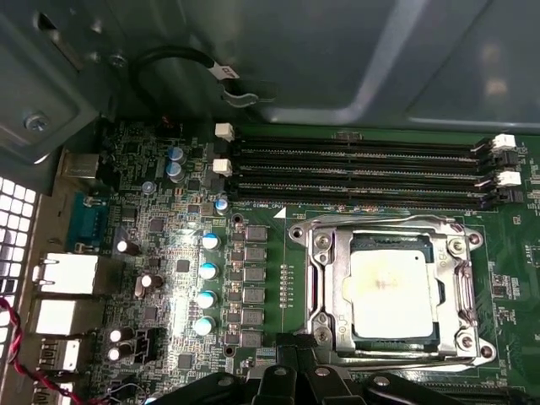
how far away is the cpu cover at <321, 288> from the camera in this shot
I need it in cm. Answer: 17 cm or so.
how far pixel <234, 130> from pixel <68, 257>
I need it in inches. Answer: About 4 in.
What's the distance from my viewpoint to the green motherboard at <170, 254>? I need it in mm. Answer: Its depth is about 175 mm.
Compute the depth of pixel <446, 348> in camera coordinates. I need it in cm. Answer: 16 cm, roughly.
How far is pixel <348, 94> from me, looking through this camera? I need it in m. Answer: Estimated at 0.17 m.
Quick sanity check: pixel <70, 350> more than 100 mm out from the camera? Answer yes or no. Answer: Yes.
